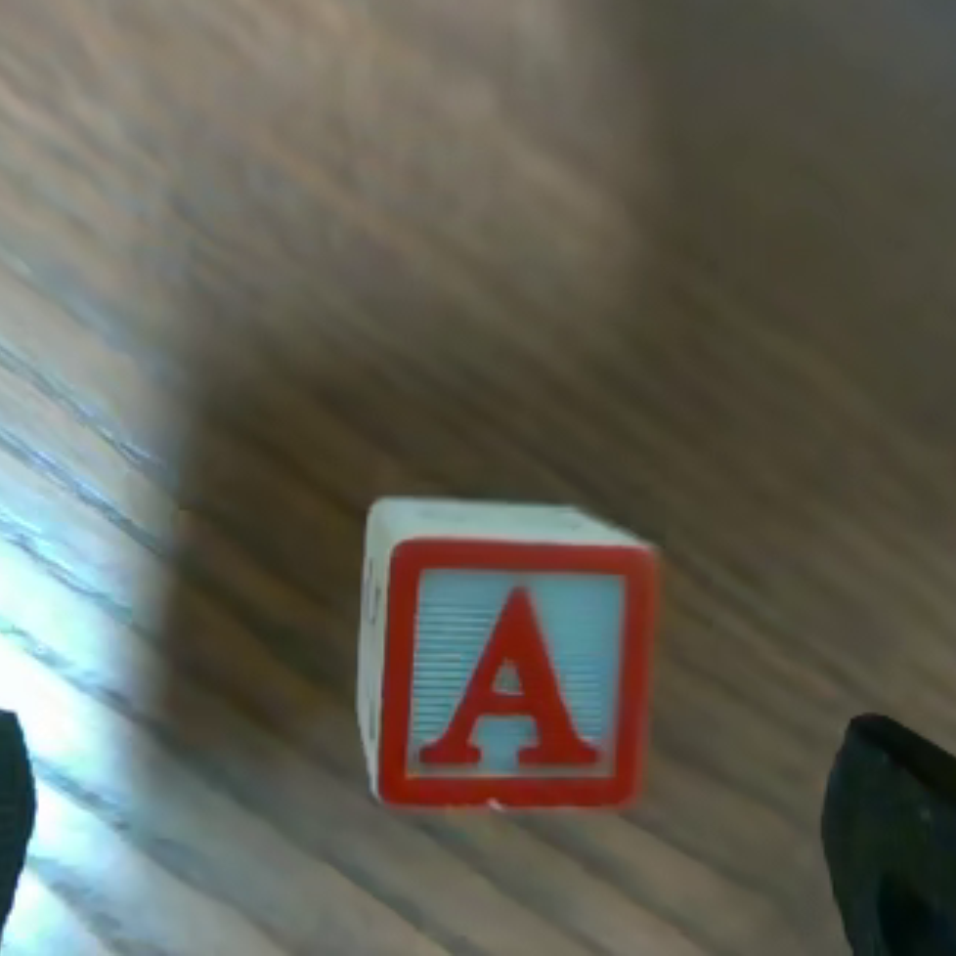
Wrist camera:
Is the gripper more to the left than the cube located at (x=508, y=693) is?
A. No
B. Yes

B. Yes

Robot, how far forward along the gripper's pointing direction is the cube located at (x=508, y=693) from your fingertips?

0.8 centimetres

